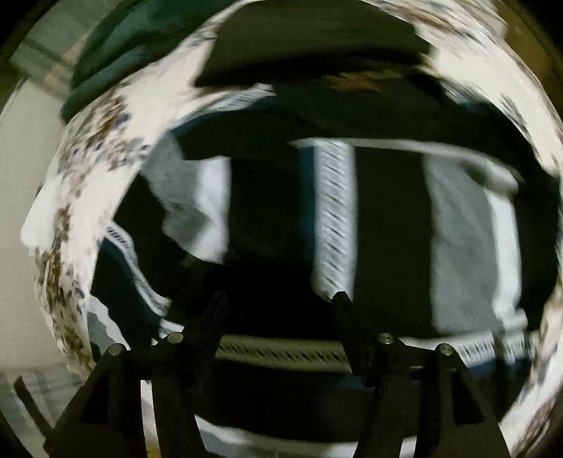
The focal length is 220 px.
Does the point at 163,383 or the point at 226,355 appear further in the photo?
the point at 226,355

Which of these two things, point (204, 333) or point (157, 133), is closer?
point (204, 333)

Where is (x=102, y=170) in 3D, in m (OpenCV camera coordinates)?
(-0.247, -0.092, 0.211)

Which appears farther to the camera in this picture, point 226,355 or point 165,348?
point 226,355

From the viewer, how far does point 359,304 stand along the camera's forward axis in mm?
117

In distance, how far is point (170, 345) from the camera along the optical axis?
0.070 metres

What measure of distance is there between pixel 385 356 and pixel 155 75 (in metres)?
0.397

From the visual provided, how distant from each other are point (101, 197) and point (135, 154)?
0.077 metres

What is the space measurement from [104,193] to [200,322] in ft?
0.780

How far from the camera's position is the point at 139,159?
19.0 centimetres

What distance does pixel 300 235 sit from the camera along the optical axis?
130mm

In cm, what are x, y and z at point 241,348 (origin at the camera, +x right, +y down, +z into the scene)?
(-2.7, 7.4, 12.9)

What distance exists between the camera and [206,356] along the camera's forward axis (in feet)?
0.252

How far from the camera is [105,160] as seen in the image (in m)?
0.213

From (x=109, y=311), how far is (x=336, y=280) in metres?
0.226

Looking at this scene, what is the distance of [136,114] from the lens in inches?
8.18

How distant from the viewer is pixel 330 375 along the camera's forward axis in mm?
114

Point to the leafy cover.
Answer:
[84,197]
